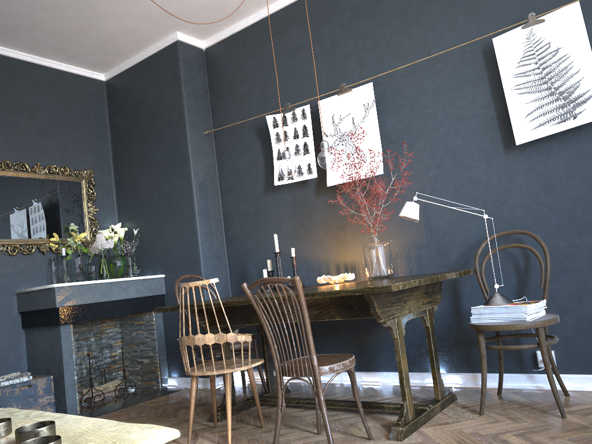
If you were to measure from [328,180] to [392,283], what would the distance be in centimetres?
159

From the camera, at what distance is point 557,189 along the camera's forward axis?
2911 mm

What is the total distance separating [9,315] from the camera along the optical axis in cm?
403

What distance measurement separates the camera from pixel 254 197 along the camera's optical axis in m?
4.28

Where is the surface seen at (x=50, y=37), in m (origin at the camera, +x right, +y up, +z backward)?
(-2.02, 1.58, -4.21)

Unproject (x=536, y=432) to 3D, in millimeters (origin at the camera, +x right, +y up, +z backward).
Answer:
(1054, -889, -2250)

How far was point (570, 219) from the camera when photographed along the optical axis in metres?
2.87

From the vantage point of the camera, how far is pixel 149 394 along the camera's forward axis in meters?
4.19

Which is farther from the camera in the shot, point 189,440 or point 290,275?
point 290,275

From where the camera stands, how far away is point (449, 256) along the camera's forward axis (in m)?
3.29

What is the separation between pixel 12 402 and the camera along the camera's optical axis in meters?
3.40

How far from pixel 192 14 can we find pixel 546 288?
3.29m

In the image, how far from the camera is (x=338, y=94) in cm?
367

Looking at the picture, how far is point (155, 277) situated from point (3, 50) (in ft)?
7.47

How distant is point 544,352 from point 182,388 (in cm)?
291

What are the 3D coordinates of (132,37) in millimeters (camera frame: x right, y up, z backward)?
(-1401, 1645, -4383)

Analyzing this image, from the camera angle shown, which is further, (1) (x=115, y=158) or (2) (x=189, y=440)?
(1) (x=115, y=158)

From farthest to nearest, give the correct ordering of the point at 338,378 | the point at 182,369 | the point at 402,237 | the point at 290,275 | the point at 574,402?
the point at 182,369 > the point at 290,275 > the point at 338,378 > the point at 402,237 > the point at 574,402

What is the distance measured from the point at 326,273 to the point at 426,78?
1.54 meters

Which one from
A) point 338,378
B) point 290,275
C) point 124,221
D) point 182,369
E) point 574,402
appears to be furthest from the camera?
point 124,221

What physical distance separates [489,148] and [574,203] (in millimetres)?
580

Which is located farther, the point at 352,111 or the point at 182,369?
the point at 182,369

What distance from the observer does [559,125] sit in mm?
2818
